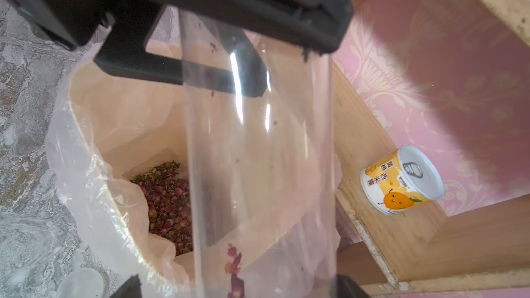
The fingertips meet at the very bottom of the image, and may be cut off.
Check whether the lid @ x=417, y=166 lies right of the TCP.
yes
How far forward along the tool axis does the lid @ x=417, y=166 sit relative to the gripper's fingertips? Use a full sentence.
Only counting the approach direction, the lid @ x=417, y=166 is forward of the fingertip plane by 8.1 in.
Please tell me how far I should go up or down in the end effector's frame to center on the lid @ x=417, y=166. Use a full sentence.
In gripper coordinates, the vertical correction needed to align with the lid @ x=417, y=166 is 2.1 in down.
